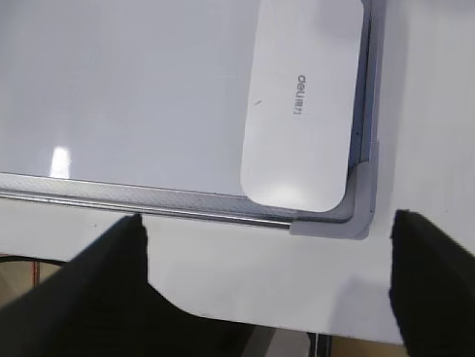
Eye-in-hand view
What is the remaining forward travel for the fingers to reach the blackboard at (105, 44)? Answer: 23.2 centimeters
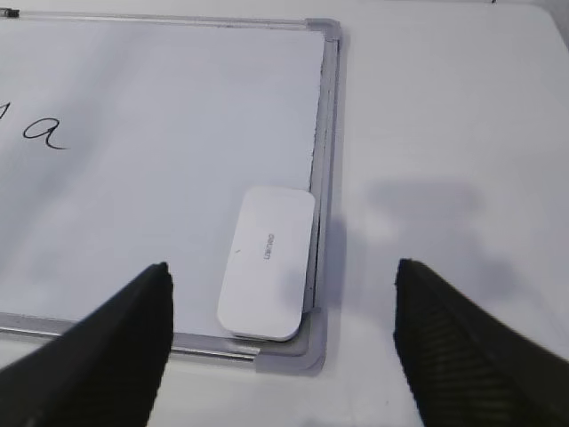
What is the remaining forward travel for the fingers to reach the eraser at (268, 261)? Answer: 18.2 centimeters
